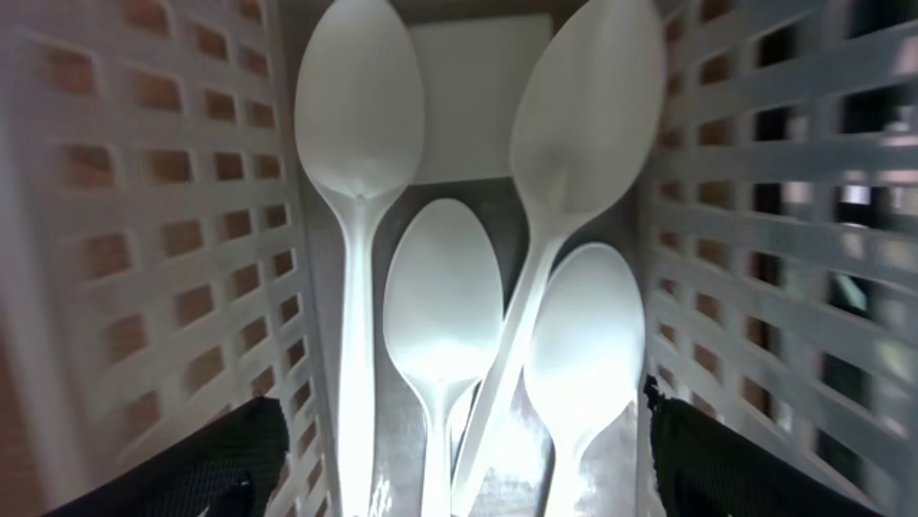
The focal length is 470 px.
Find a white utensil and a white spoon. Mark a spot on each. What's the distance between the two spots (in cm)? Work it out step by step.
White utensil: at (359, 119), depth ≈ 13.6 cm
White spoon: at (581, 374), depth ≈ 15.3 cm
Gap across the image ≈ 10.5 cm
Depth gap = 15.3 - 13.6 = 1.7 cm
Straight-line distance = sqrt(gap across the image^2 + depth gap^2) = sqrt(10.5^2 + 1.7^2) = 10.6 cm
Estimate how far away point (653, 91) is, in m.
0.14
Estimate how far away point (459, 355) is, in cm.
14.9
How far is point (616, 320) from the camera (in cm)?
14.9
